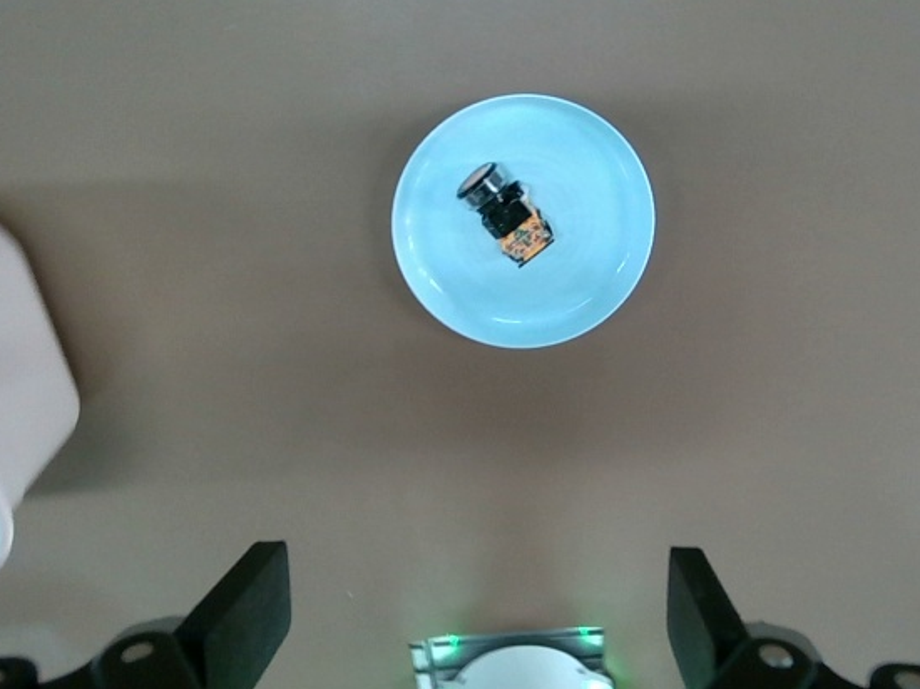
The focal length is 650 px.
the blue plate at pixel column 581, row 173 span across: 18.5 cm.
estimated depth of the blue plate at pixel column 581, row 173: 45.8 cm.
